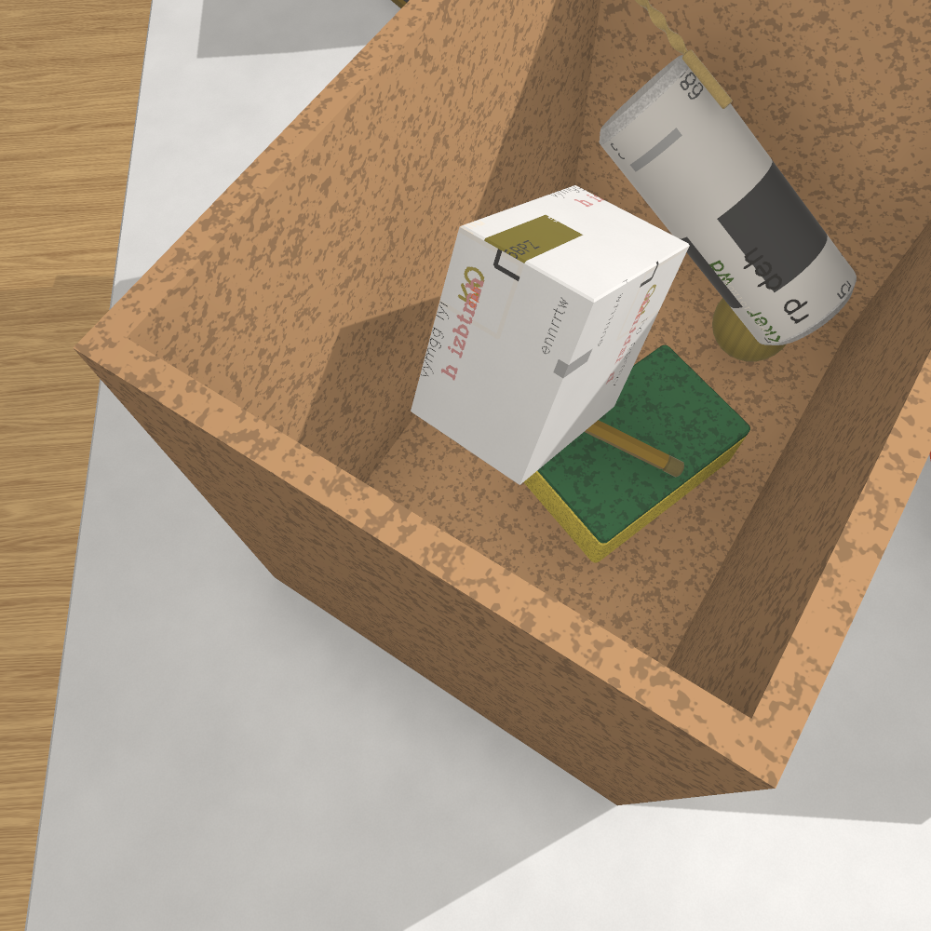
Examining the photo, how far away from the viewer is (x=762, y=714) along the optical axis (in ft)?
0.561

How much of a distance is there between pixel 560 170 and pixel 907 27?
18.3 cm

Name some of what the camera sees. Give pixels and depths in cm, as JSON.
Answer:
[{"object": "box", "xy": [541, 325], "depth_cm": 28.5}]

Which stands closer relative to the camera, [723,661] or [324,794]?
[723,661]

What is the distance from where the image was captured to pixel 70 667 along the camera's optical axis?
0.398m

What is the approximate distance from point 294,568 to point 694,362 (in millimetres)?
256

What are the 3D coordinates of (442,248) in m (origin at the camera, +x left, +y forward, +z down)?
(0.010, 0.363, -0.098)

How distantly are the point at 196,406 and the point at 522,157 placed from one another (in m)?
0.251

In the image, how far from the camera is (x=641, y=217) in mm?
477

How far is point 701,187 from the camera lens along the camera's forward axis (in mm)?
352

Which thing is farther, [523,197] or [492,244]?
[523,197]

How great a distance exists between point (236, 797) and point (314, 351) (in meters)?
0.213

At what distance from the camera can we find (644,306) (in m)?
0.327

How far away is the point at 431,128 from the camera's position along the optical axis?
0.299 meters

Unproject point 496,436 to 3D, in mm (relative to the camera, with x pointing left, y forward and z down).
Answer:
(-12, 319, -12)

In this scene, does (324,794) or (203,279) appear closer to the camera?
(203,279)

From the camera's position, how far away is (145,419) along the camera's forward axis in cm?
24.0

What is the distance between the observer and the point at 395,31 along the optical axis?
10.18 inches
